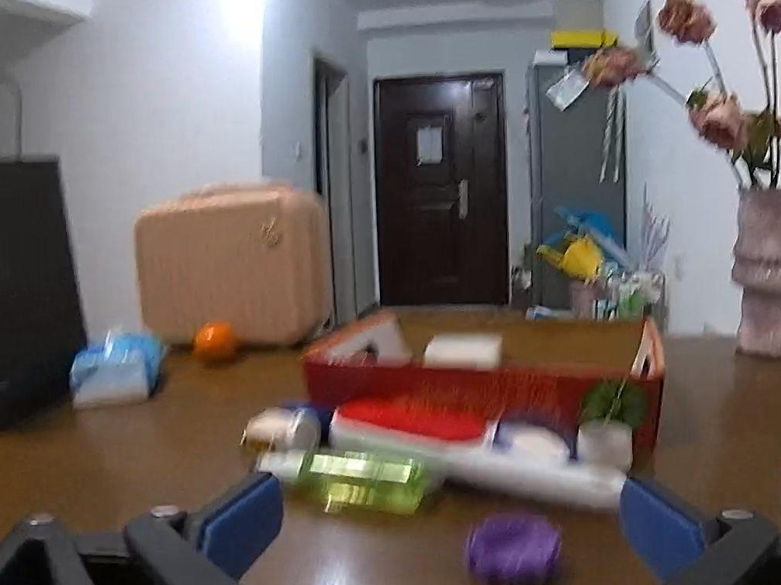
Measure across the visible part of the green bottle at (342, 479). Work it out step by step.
Actual span ≈ 4.0 cm
Opposite edges: (341, 507), (344, 452)
Span in pixels = √((344 − 341)² + (507 − 452)²) = 55 px
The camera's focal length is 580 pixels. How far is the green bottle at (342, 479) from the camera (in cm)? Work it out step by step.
Distance = focal length × actual span ÷ span in pixels = 580 × 4.0 ÷ 55 = 42.2 cm
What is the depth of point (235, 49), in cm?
273.1
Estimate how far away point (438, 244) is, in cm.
506.0
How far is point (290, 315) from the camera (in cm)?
81.9
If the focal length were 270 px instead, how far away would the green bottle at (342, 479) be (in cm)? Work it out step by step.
Distance = focal length × actual span ÷ span in pixels = 270 × 4.0 ÷ 55 = 19.6 cm
